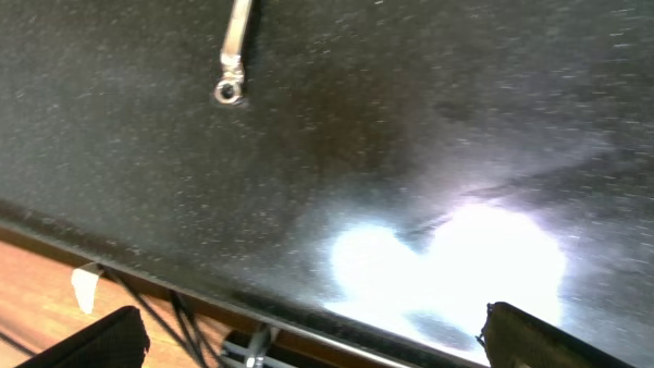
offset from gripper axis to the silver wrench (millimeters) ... 67 left / 32 up
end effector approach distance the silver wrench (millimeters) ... 189
